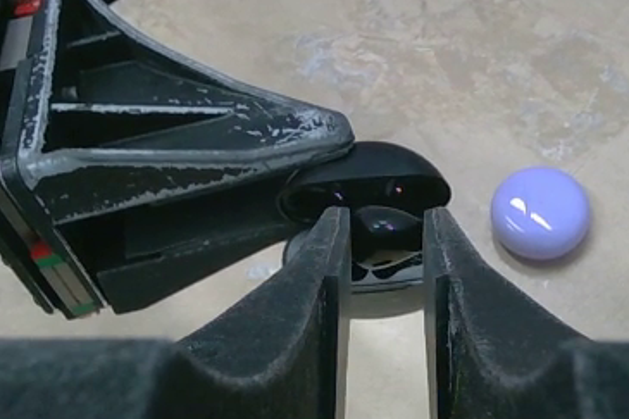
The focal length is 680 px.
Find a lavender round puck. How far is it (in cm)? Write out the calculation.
Pixel: (538, 209)
Edge pixels: (491, 213), (590, 213)
Span in the image = 590 − 491 = 99 px
Physical span ≈ 4.8 cm
Distance = focal length × physical span ÷ span in the image = 680 × 4.8 ÷ 99 = 33.0 cm
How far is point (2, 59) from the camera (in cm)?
19.5
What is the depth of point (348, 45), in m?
0.447
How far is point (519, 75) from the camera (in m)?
0.411
